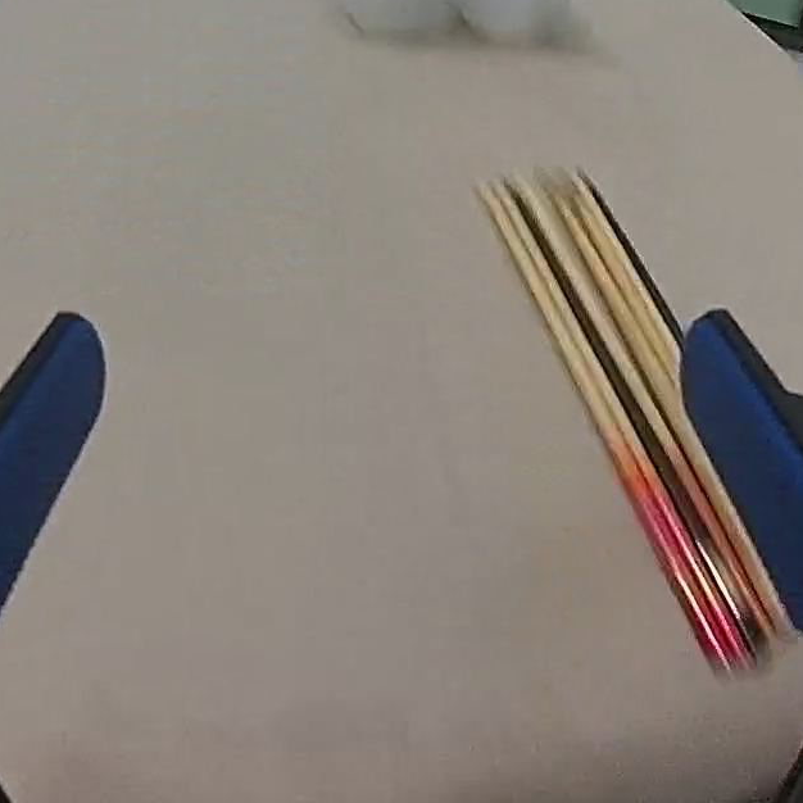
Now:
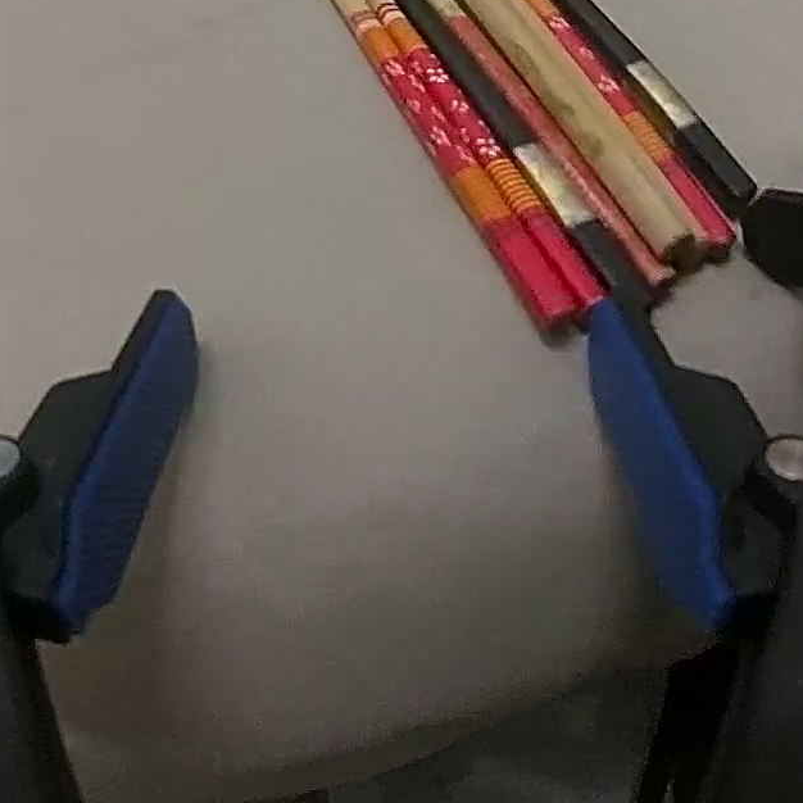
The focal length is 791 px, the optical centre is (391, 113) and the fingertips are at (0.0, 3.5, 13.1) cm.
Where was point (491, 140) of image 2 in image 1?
[693, 551]
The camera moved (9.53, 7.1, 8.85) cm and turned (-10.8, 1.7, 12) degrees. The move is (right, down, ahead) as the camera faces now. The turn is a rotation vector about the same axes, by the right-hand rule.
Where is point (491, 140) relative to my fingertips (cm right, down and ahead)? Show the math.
In image 1: (693, 551)
Lens distortion: too large to triangulate
Estimated depth ~ 15.0 cm
Right of the camera = (x - centre x) * depth / focal length = (491 - 391) * 15.0 / 791 = 1.9 cm
Down from the camera = (y - centre y) * depth / focal length = (140 - 113) * 15.0 / 791 = 0.5 cm
Offset = (right, down, depth) - fingertips = (1.9, 0.5, 15.0) - (0.0, 3.5, 13.1) = (1.9, -3.0, 1.9) cm
Between the fingers? no
